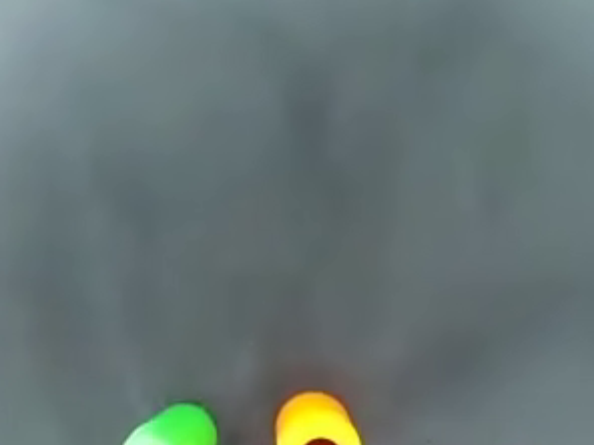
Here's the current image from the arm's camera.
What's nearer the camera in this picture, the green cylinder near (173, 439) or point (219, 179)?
The green cylinder near (173, 439) sits closer.
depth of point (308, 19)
The depth is 237 millimetres.
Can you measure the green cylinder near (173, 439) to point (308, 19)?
About 230 millimetres.
